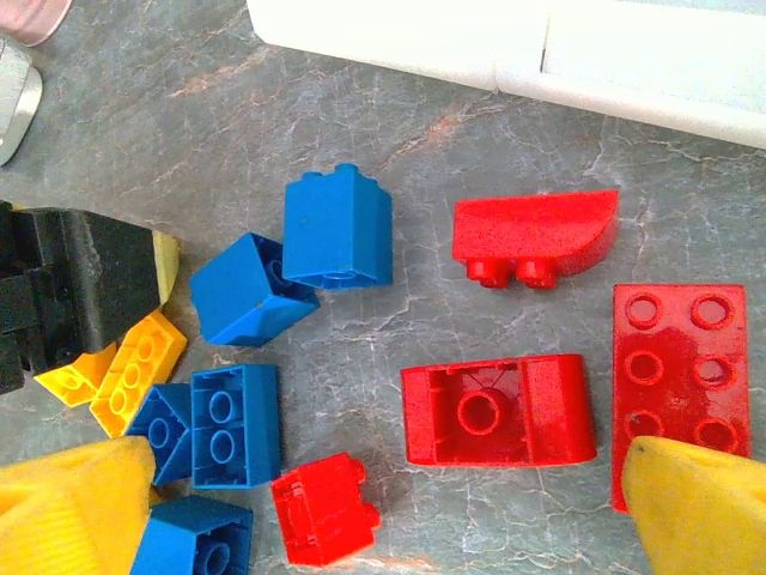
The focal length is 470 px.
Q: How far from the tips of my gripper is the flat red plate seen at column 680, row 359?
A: 8.7 centimeters
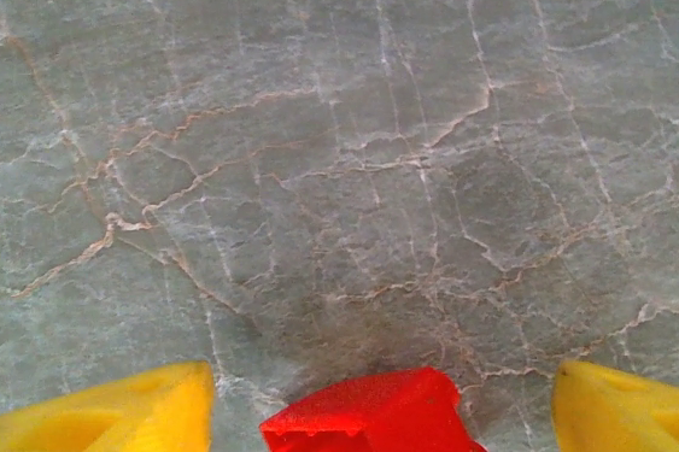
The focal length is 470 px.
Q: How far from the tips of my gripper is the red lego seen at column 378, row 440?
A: 1.5 centimeters
